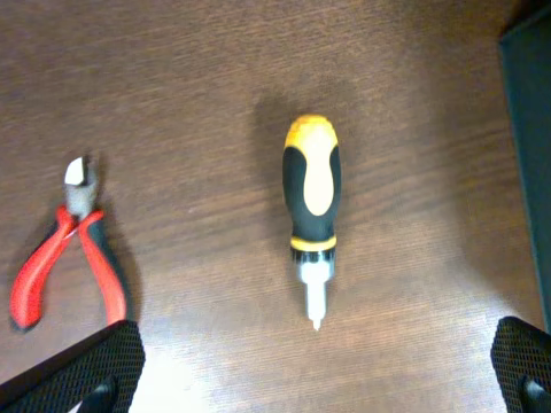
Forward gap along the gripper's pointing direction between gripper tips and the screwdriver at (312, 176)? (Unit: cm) 10 cm
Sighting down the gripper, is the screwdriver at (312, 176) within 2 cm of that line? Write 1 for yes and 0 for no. 1
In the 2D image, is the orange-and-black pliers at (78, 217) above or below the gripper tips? above
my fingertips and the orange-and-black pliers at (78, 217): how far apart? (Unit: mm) 174 mm
